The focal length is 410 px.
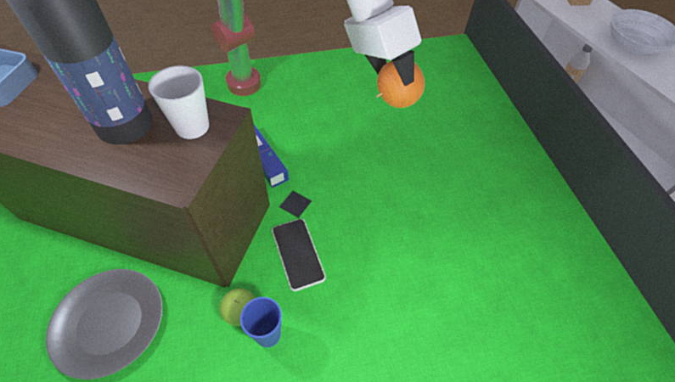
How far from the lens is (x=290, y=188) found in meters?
0.972

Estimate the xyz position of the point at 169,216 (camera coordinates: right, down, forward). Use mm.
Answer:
(-254, 38, 614)

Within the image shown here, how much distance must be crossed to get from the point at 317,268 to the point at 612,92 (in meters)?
1.261

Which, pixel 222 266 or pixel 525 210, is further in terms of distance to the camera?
pixel 525 210

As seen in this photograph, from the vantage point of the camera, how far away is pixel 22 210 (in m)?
0.838

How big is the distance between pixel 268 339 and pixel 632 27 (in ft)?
4.425

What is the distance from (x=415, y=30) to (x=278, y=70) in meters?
0.720

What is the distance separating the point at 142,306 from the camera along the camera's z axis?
2.617 ft

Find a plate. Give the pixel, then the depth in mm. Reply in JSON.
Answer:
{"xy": [104, 323], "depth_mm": 778}

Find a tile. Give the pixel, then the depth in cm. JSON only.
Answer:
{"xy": [295, 204], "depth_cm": 94.4}

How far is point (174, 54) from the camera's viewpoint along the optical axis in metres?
2.548

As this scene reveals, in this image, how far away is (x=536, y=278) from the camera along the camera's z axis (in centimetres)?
86.1

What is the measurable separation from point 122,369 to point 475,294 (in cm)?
68.8

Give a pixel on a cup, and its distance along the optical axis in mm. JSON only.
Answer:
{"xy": [262, 321], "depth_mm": 777}

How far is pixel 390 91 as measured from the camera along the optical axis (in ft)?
2.072

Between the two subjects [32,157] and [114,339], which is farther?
[114,339]

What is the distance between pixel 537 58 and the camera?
3.378ft

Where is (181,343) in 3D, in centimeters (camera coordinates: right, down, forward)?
(-29.3, 28.6, 76.6)

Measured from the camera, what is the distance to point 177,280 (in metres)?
0.835

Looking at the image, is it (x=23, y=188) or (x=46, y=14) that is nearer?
(x=46, y=14)
